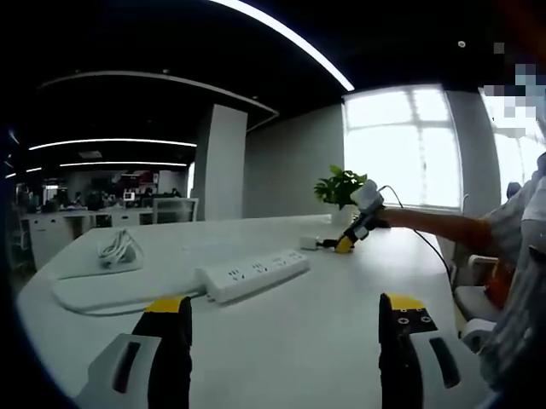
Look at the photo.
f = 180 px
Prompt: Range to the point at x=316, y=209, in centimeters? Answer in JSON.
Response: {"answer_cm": 275.5}

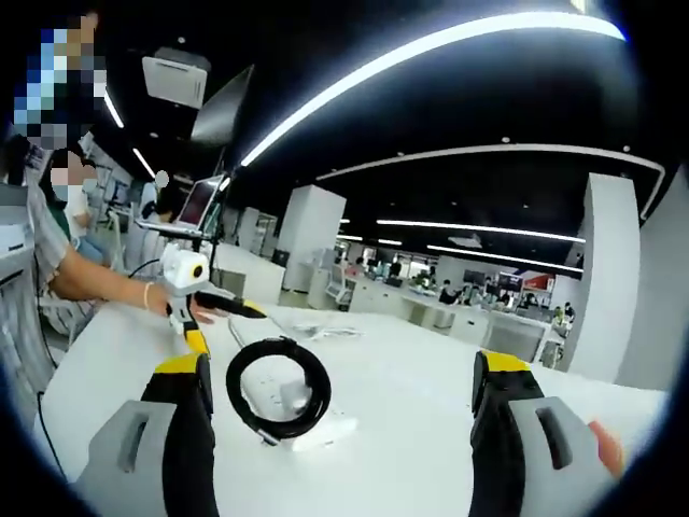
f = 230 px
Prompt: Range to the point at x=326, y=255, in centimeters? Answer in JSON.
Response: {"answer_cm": 429.4}

